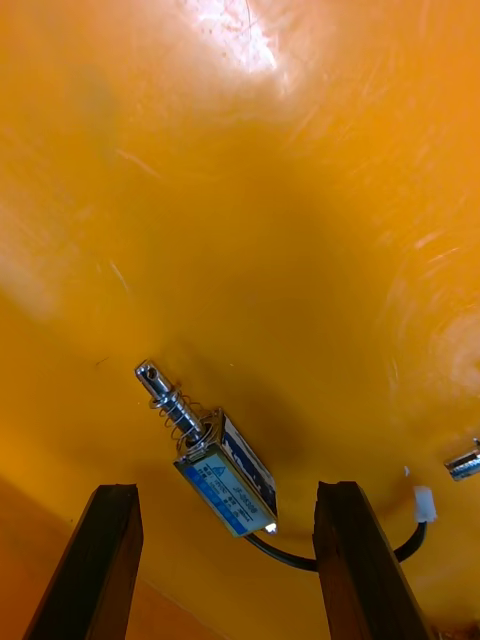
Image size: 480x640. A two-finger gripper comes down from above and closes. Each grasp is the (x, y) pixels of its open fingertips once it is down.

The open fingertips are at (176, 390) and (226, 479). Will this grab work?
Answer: No

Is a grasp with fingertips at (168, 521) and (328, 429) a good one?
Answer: Yes

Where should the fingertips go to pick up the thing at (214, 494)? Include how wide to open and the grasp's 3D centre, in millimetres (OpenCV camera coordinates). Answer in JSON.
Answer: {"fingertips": [[145, 466], [263, 403]], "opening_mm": 39, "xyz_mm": [-8, 34, 105]}

